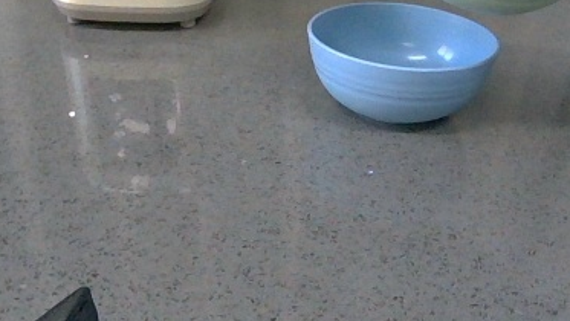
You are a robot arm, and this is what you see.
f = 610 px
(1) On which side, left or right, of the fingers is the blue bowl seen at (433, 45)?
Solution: right
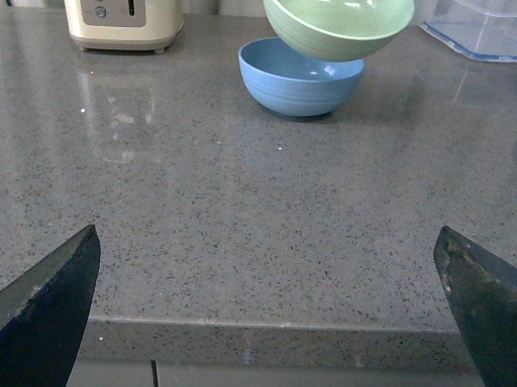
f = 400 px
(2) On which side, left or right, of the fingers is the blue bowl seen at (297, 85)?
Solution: right
